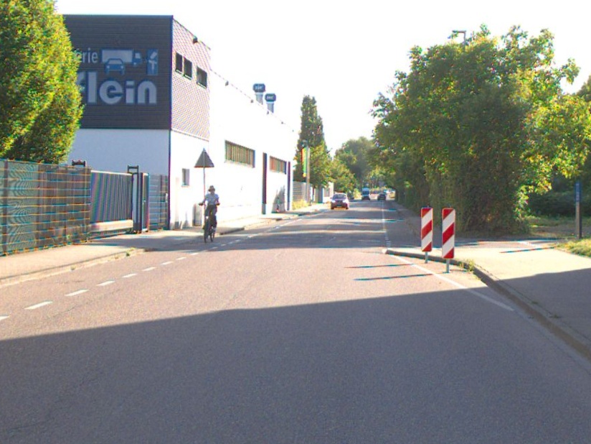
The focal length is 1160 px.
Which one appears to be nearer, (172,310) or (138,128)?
(172,310)

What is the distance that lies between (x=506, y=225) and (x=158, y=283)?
90.4 ft

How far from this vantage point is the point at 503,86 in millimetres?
45997

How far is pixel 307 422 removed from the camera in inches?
317

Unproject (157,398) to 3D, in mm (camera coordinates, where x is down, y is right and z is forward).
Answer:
(1277, -1046, 8925)

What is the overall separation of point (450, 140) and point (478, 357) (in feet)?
121

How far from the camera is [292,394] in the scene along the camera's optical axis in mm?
9202

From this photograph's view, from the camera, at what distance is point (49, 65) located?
27.0 metres

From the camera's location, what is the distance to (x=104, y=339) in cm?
1246

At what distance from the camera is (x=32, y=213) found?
28495mm

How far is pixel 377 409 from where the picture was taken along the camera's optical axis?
8.64m

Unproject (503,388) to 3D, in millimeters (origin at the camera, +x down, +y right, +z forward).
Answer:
(1313, 1733, 9599)

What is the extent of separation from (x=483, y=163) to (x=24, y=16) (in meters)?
25.5

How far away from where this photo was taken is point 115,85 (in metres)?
46.9

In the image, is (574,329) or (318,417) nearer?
(318,417)

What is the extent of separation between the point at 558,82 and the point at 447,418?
143 ft

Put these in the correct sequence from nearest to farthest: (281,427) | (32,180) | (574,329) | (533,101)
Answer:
1. (281,427)
2. (574,329)
3. (32,180)
4. (533,101)

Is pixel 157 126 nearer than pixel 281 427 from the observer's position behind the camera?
No

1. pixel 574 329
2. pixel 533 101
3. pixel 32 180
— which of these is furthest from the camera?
pixel 533 101

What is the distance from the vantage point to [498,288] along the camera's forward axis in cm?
2037

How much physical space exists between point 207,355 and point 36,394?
234 centimetres

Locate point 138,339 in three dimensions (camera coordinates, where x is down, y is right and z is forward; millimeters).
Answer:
(1192, -1682, 12542)

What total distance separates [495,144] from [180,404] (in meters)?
38.9
